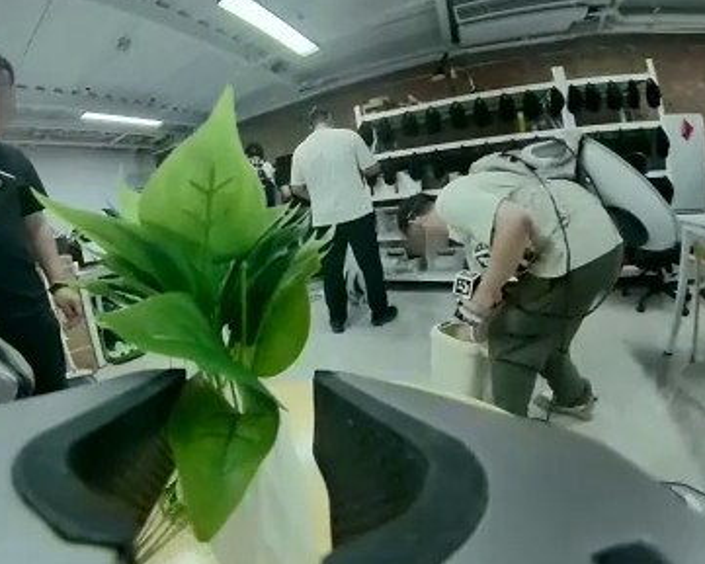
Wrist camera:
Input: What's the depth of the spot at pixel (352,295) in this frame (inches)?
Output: The spot at pixel (352,295) sits about 117.0 in away.
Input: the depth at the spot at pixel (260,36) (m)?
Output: Around 2.322 m.
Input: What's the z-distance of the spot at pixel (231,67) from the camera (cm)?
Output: I'd estimate 280.8 cm.
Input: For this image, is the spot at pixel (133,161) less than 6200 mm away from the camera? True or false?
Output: true
